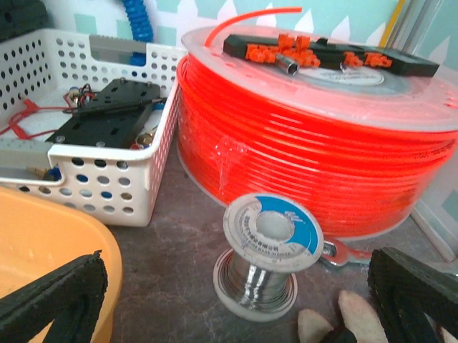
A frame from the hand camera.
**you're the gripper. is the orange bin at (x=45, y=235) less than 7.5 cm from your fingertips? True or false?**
False.

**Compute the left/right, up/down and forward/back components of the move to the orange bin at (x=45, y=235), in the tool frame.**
Left 11.0 cm; down 3.6 cm; forward 5.6 cm.

